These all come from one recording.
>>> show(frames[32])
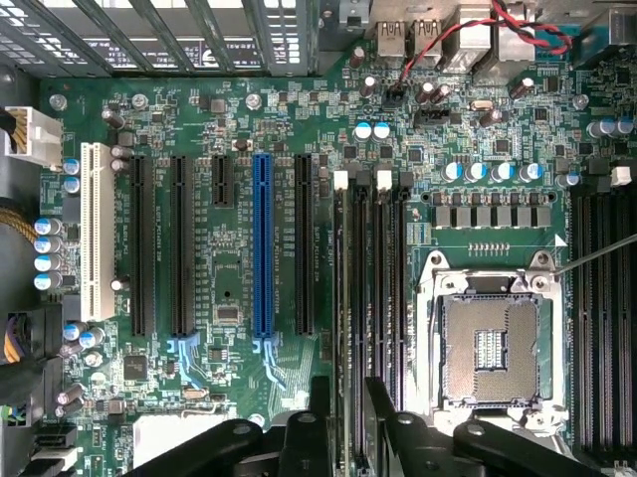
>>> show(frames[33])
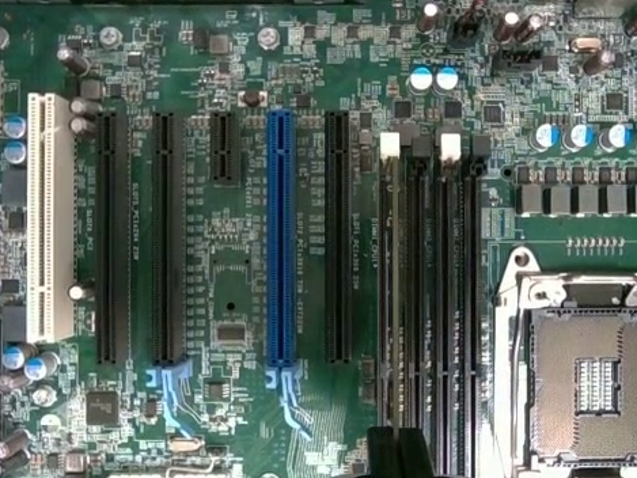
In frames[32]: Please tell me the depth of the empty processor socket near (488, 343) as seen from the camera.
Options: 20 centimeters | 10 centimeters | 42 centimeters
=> 20 centimeters
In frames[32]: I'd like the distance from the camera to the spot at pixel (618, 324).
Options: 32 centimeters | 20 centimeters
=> 20 centimeters
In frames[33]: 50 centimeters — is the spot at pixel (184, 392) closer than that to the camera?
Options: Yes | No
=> Yes
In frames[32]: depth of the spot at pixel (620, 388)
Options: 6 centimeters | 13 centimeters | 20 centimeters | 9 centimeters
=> 20 centimeters
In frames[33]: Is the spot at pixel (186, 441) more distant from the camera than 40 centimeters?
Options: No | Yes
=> No
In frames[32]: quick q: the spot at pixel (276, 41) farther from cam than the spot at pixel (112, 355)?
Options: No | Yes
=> No
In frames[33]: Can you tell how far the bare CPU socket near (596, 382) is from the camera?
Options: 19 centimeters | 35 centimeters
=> 19 centimeters
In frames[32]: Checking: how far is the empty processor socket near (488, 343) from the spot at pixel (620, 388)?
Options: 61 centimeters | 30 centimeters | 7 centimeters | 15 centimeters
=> 7 centimeters
